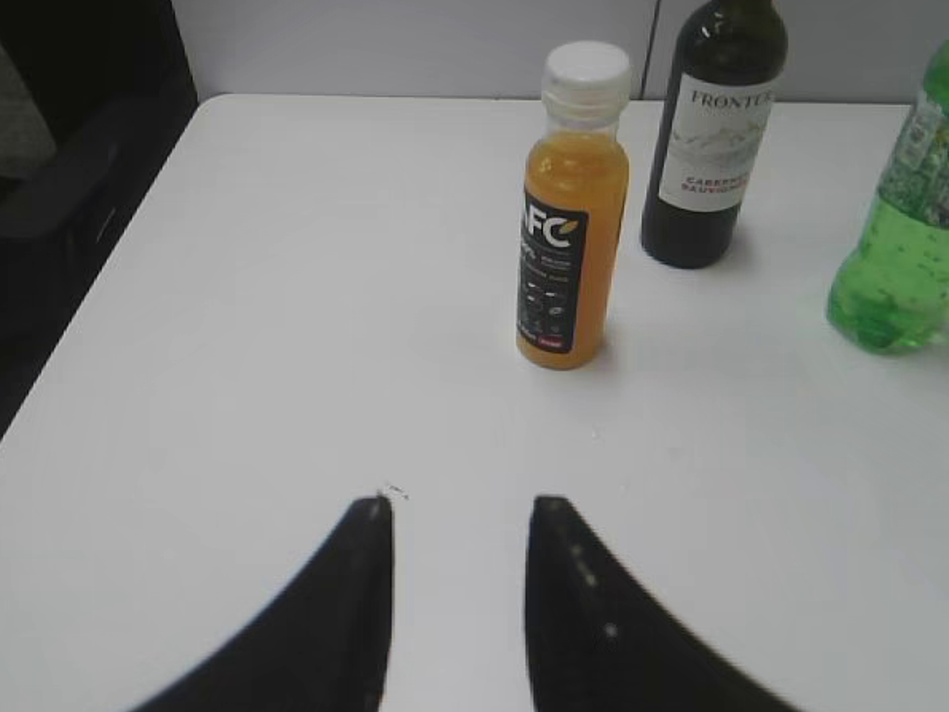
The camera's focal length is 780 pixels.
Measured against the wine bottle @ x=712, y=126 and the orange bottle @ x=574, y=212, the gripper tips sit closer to the orange bottle.
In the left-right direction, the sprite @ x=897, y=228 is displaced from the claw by 23.4 centimeters right.
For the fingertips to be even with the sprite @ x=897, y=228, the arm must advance 31.2 centimeters.
